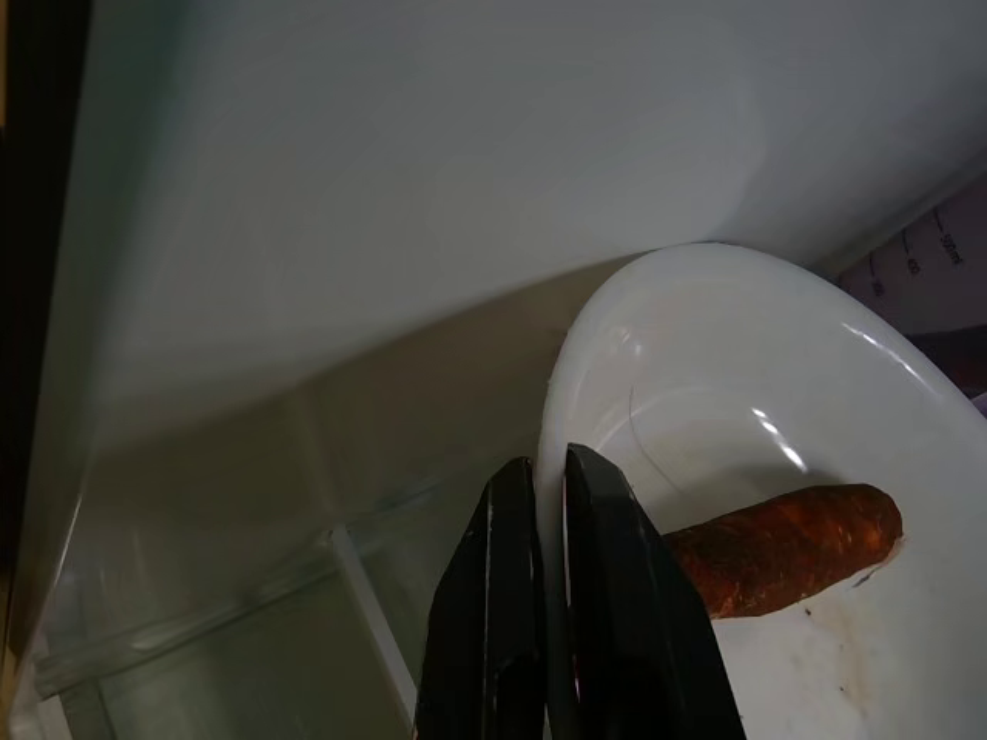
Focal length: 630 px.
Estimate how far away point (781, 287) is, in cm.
16.9
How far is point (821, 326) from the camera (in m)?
0.181
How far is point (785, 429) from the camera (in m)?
0.190
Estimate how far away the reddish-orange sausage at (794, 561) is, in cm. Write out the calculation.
True span ≈ 2.5 cm
Opposite edges: (773, 498), (807, 597)
Apparent span = sqrt((807 - 773)^2 + (597 - 498)^2) = 105 px
Distance = focal length * true span / apparent span = 630 * 2.5 / 105 = 15.0 cm
